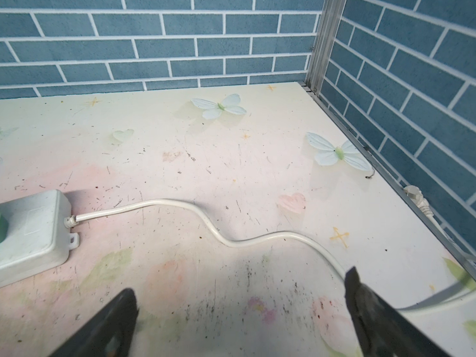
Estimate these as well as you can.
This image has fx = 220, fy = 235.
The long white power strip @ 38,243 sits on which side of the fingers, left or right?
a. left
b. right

a

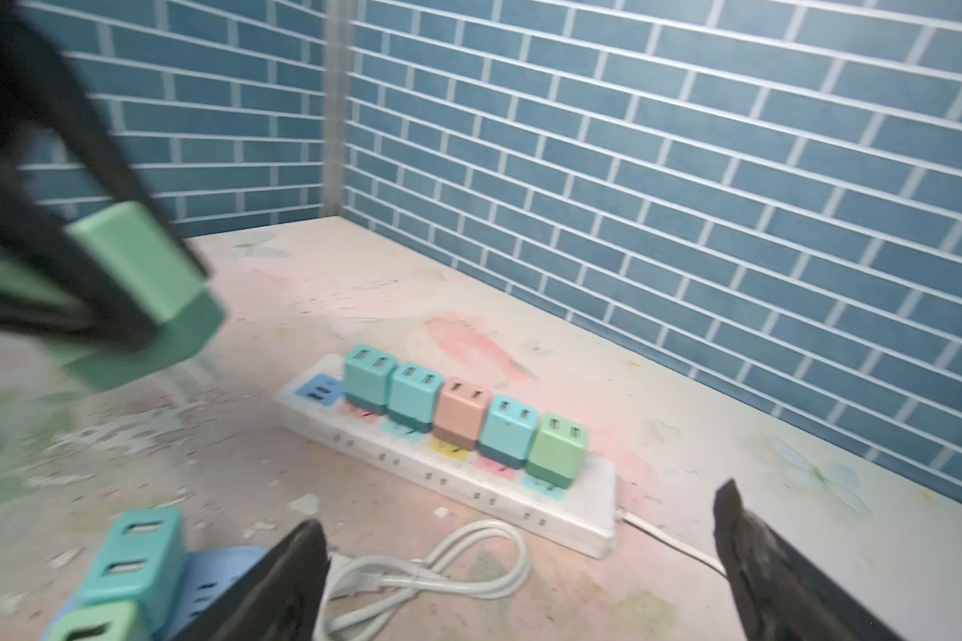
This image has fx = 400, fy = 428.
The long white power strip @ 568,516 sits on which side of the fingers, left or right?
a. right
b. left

a

